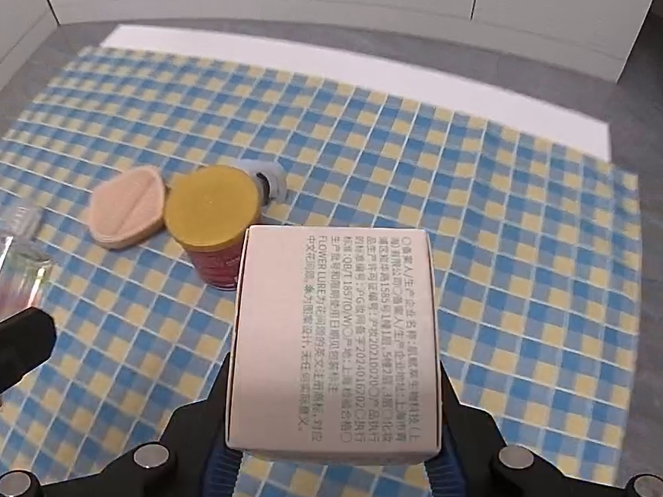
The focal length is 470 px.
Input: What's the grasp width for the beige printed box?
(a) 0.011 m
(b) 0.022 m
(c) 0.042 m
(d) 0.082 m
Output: c
